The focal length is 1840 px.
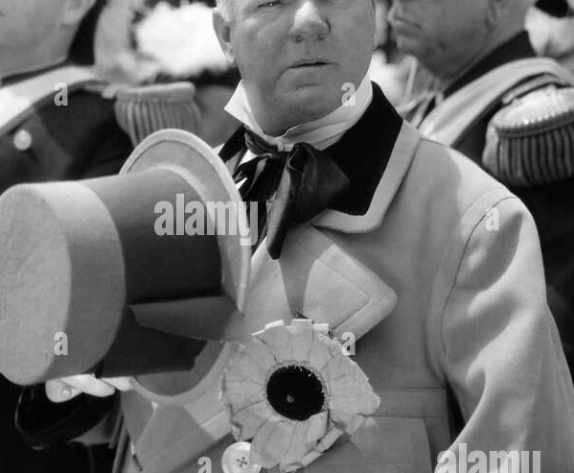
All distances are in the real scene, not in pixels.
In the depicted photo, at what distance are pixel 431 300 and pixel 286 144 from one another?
0.36m

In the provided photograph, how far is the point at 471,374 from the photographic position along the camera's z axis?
266 centimetres

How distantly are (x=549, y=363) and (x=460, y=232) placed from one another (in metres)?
0.23

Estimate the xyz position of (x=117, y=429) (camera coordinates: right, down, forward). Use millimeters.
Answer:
(-286, 325, 3085)

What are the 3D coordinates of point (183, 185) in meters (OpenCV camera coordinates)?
(-0.15, -0.07, 2.69)

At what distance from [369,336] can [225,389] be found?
0.24 m

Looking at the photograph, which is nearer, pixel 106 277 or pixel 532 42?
pixel 106 277

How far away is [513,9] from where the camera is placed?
13.8 ft

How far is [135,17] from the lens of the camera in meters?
5.94

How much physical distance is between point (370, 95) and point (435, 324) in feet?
1.32

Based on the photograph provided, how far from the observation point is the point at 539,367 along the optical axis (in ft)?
8.70

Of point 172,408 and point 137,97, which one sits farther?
point 137,97

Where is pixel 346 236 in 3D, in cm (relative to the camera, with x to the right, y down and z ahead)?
(9, 0, 281)

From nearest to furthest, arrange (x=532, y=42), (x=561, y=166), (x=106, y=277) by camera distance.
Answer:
1. (x=106, y=277)
2. (x=561, y=166)
3. (x=532, y=42)

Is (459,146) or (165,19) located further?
(165,19)

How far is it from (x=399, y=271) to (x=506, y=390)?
0.84ft

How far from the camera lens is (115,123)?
3.96 metres

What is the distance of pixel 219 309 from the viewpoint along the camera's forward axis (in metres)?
2.74

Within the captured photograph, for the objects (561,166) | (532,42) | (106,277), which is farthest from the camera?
(532,42)

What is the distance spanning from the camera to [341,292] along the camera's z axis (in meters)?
2.75

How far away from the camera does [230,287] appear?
2.72 m

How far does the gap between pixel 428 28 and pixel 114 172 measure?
0.82m

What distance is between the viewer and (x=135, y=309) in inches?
104
